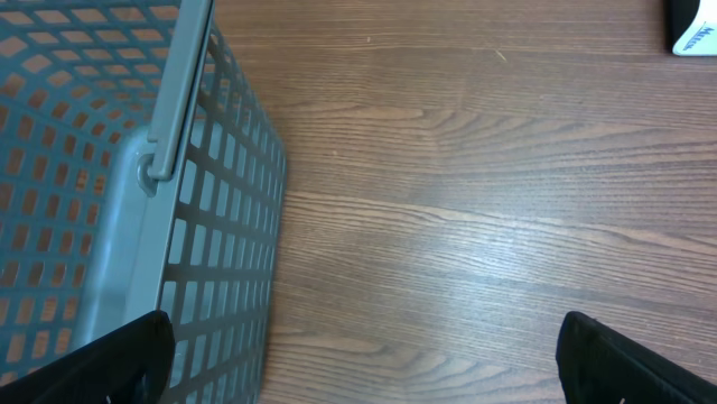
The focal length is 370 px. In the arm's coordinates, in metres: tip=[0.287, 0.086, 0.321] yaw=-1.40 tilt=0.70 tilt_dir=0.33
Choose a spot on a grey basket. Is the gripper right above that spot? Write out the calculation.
Grey basket: at (180, 158)
Spot straight below the gripper: (398, 301)
Offset right in the image ≈ -0.103 m
Offset up in the image ≈ 0.077 m
Image right, in the arm's axes = (cos(yaw), sin(yaw)) = (cos(-1.40), sin(-1.40)) = (0.170, -0.985)
Image up, in the arm's axes = (-sin(yaw), cos(yaw)) = (0.985, 0.170)
Move = offset right × image right + offset up × image up = -0.103 × (0.170, -0.985) + 0.077 × (0.985, 0.170) = (0.058, 0.115) m
Target = tip + move = (0.287, 0.086) + (0.058, 0.115) = (0.345, 0.201) m
Length of the move = √(0.058² + 0.115²) = 0.129 m
Lined up (within 0.02 m)? 0.129 ≥ 0.02, so no
